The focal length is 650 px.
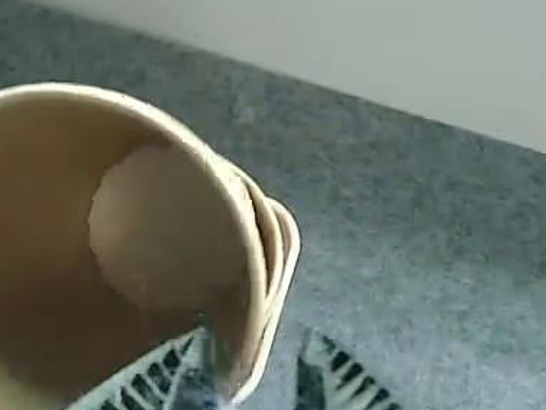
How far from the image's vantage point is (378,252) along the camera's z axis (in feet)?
1.317

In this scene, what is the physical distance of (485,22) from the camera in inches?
15.40

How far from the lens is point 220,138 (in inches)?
16.69

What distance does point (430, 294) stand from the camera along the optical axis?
0.392 m

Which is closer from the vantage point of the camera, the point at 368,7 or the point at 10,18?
the point at 368,7

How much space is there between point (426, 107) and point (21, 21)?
28.3cm

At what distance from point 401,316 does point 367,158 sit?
11.1 cm

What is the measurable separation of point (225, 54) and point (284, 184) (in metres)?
0.109

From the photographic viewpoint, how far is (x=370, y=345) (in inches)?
14.53

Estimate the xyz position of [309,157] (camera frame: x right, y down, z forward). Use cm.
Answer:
(2.4, -3.1, 42.9)

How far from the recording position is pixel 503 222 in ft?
1.404

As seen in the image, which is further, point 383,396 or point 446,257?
point 446,257

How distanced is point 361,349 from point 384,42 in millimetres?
193

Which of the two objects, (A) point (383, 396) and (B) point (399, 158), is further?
(B) point (399, 158)

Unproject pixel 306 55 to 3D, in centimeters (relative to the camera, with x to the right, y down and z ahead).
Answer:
(2.2, -10.0, 44.3)

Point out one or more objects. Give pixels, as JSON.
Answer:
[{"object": "top paper cup", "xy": [67, 267]}]

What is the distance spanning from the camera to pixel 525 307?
399 millimetres

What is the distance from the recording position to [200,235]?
200mm
